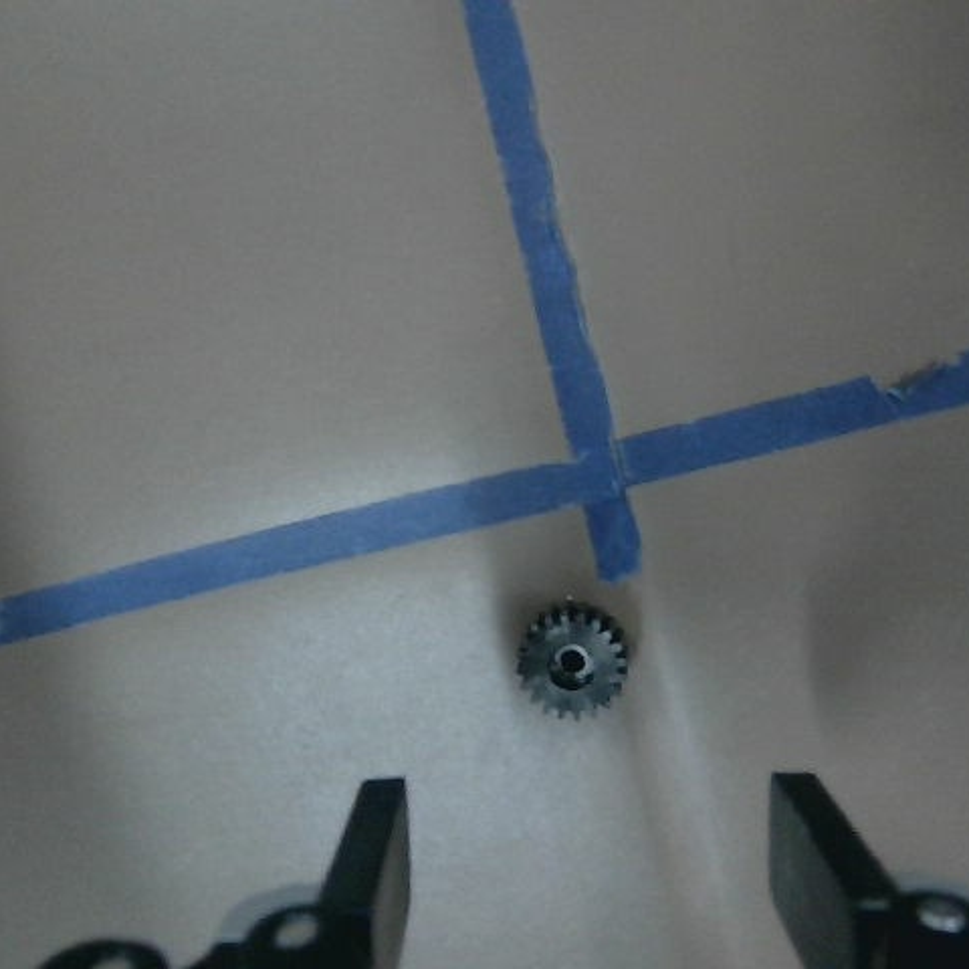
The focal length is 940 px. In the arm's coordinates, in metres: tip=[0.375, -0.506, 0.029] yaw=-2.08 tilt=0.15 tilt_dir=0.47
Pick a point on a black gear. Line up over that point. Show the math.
Black gear: pixel (574, 661)
Where the gripper would land: (596, 757)
Error right in the picture ~ -0.004 m
Error up in the picture ~ 0.022 m
Picture right, in the arm's axes = (cos(yaw), sin(yaw)) = (cos(-2.08), sin(-2.08)) = (-0.487, -0.873)
Picture up, in the arm's axes = (-sin(yaw), cos(yaw)) = (0.873, -0.487)
Move = error right * picture right + error up * picture up = -0.004 * (-0.487, -0.873) + 0.022 * (0.873, -0.487) = (0.021, -0.007) m
Target = tip + move = (0.375, -0.506) + (0.021, -0.007) = (0.396, -0.513) m
Length of the move = sqrt(0.021**2 + (-0.007)**2) = 0.022 m
Lined up before moving (within 0.02 m)? 0.022 >= 0.02, so no
